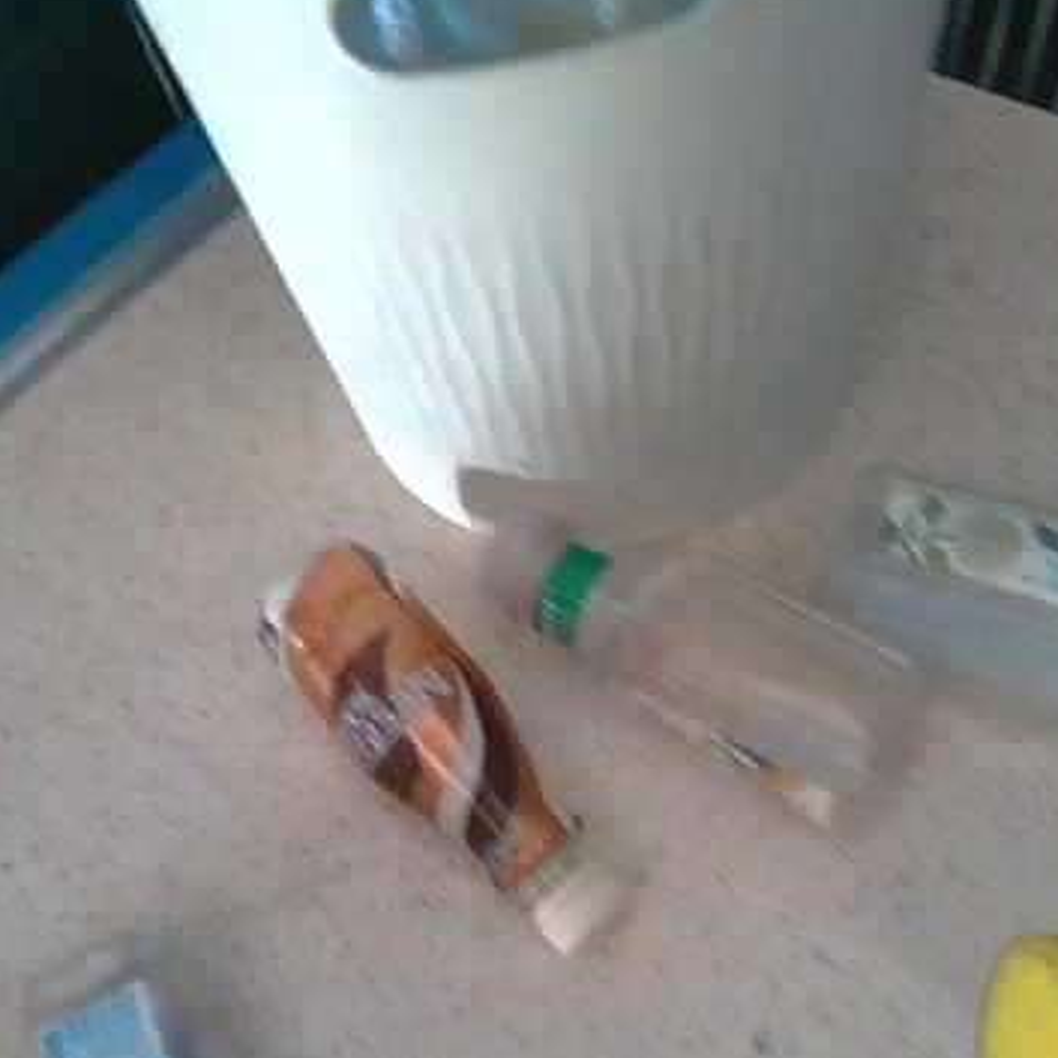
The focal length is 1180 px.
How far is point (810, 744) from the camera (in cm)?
37.2
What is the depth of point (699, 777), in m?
0.421
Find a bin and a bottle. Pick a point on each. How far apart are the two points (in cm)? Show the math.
Bin: pixel (576, 235), depth ≈ 31.9 cm
Bottle: pixel (777, 687), depth ≈ 38.1 cm
Difference across the image ≈ 15.0 cm
Depth difference = 38.1 - 31.9 = 6.2 cm
Straight-line distance = √(difference across the image² + depth difference²) = √(15.0² + 6.2²) = 16.2 cm
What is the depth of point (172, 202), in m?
0.689
